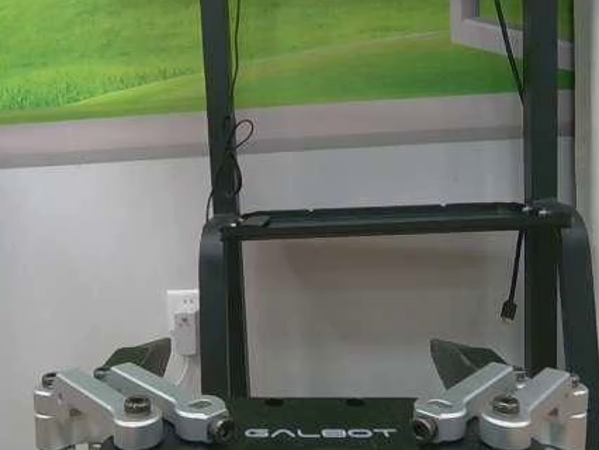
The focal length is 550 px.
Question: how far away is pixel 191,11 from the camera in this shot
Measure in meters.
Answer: 1.018 meters

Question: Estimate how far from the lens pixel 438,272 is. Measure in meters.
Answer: 1.074 meters

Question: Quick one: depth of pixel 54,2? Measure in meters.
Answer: 1.019 meters

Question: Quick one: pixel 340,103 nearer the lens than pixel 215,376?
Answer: no

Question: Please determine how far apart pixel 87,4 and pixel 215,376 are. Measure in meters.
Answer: 0.728 meters

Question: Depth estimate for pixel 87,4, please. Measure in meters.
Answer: 1.018 meters

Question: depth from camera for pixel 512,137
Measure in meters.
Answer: 1.039 meters

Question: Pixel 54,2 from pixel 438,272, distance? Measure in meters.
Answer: 0.897 meters

